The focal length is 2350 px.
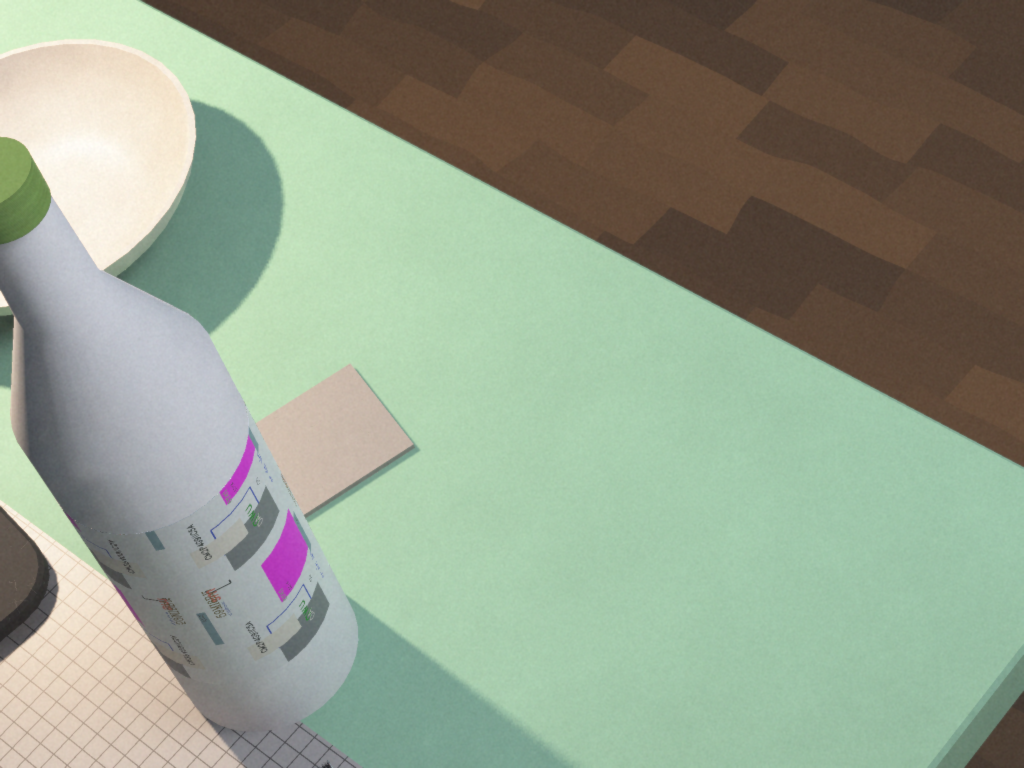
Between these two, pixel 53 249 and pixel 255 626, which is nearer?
pixel 53 249

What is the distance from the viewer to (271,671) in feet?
2.998

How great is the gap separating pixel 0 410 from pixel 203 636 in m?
0.239

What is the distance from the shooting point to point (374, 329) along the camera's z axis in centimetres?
105.8

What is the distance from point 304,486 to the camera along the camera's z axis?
3.316 feet

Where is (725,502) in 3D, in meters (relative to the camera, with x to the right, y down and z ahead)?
(0.087, 0.049, 0.963)

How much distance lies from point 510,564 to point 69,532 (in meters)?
0.201

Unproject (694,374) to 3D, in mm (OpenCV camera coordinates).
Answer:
(78, -4, 1005)

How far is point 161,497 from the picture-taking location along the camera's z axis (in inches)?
32.09

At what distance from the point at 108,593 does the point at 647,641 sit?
0.776 feet

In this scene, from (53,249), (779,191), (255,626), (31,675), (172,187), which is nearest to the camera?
(53,249)

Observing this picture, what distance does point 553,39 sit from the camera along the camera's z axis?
209.5 cm

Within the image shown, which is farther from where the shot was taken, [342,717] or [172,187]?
[172,187]

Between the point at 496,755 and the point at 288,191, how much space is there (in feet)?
1.070

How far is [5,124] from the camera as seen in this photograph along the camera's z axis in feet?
3.815

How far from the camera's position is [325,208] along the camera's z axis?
1107mm

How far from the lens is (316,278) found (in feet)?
3.553
